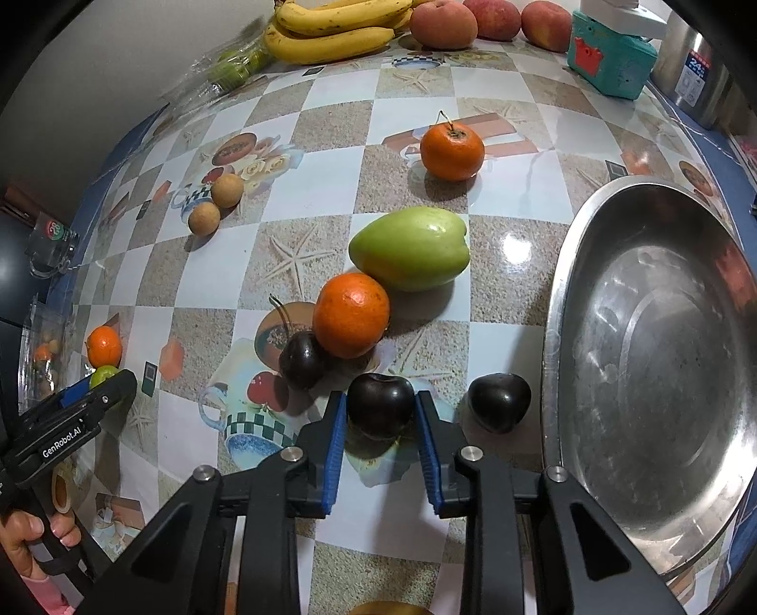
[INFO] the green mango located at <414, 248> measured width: 5.0 centimeters
